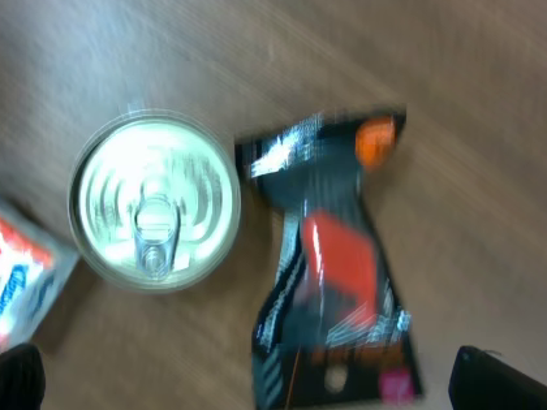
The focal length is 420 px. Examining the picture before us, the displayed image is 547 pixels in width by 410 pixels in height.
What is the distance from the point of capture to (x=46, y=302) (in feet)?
0.624

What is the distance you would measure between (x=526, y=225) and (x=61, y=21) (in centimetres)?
25.9

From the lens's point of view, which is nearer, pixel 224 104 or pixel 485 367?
pixel 485 367

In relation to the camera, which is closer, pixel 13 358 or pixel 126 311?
pixel 13 358

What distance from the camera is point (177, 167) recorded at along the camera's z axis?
0.178 metres

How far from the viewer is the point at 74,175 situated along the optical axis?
178 mm

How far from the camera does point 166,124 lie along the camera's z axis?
0.179m

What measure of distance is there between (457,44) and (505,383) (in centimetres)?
18.9

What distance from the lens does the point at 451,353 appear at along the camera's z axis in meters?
0.212

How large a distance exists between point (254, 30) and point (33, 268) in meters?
0.155

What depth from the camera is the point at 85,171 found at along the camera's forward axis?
0.584ft

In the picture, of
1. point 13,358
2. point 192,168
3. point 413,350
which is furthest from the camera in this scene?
point 413,350

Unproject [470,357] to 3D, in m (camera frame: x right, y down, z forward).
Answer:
(0.041, 0.032, 0.089)

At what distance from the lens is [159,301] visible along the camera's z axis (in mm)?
209

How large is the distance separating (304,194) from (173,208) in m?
0.056

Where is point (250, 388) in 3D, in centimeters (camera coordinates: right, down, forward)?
(-1.2, 9.1, 20.8)

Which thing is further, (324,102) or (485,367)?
(324,102)

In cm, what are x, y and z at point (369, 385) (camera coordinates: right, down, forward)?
(4.4, 8.3, 19.5)

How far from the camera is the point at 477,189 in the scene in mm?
216

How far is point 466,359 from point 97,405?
0.611ft

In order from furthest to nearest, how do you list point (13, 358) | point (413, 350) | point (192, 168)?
point (413, 350) > point (192, 168) > point (13, 358)

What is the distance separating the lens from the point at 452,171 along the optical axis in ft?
0.710
